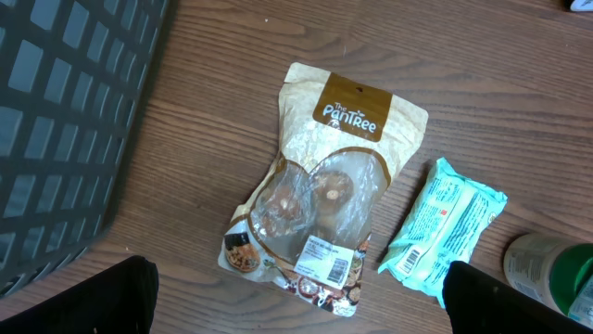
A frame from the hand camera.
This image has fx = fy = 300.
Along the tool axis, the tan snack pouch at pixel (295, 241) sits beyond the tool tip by 15 centimeters.
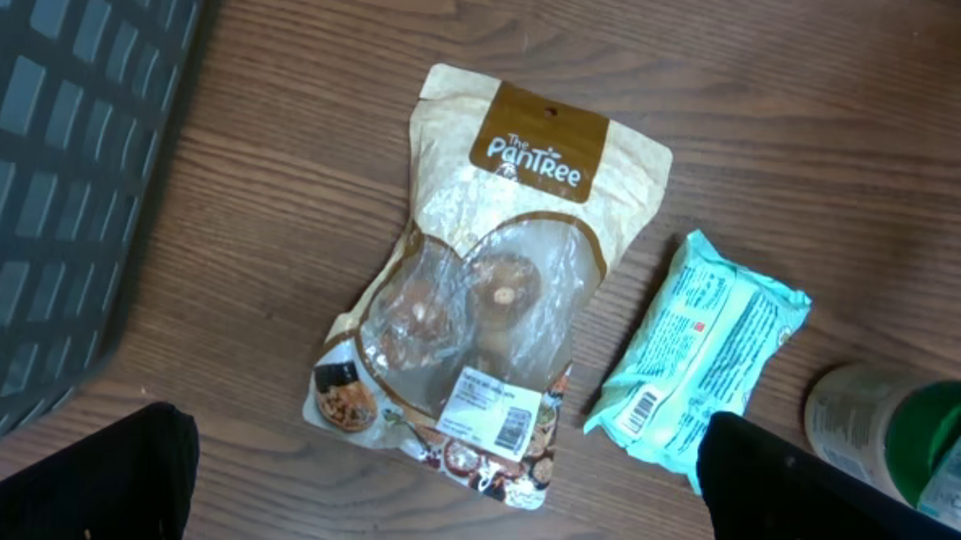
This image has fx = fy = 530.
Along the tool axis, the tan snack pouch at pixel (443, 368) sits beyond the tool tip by 16 centimeters.
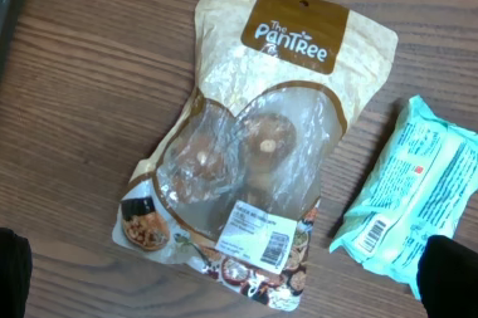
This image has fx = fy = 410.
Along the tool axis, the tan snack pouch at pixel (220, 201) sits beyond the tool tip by 16 centimeters.
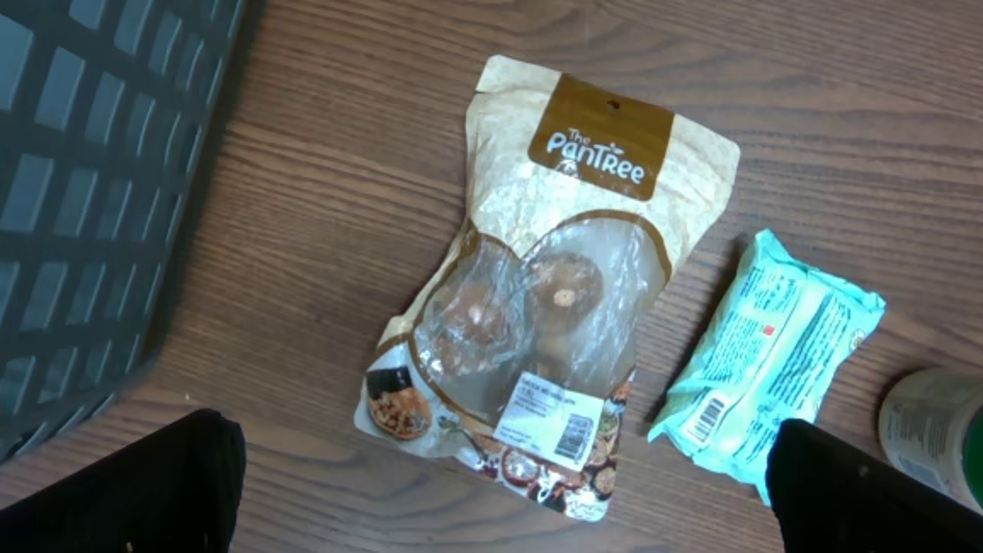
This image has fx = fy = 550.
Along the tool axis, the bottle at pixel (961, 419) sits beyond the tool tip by 12 centimeters.
